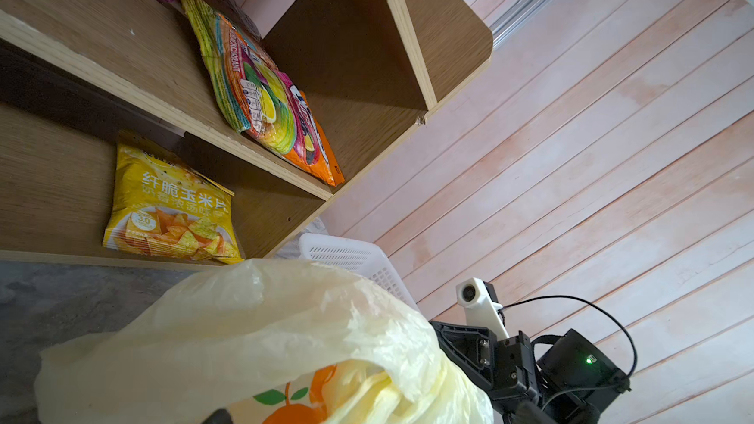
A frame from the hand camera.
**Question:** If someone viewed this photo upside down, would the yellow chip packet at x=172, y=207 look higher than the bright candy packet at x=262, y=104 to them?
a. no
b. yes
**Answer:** b

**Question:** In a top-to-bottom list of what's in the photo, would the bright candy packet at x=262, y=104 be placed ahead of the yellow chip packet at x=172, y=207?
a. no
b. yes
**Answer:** b

